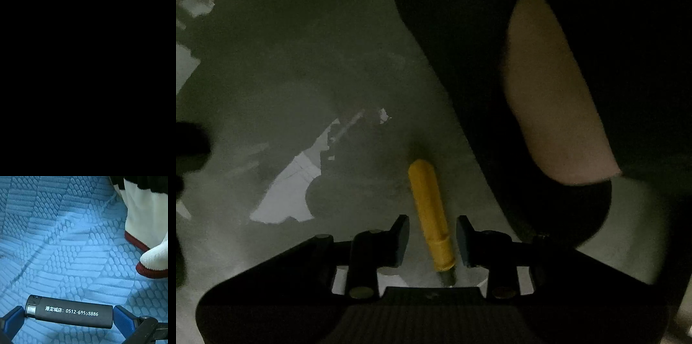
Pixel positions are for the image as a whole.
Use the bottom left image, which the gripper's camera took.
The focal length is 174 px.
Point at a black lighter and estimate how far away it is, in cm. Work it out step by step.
Location: (69, 313)
Edges: (25, 306), (113, 318)
Apparent size = sqrt((113 - 25)^2 + (318 - 306)^2) = 89 px
Physical size: about 7.0 cm
Depth = focal length * physical size / apparent size = 174 * 7.0 / 89 = 13.7 cm
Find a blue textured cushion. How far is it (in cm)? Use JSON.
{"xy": [42, 228], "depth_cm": 38.6}
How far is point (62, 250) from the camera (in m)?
0.325
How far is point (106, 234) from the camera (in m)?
0.292
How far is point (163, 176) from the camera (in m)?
0.127
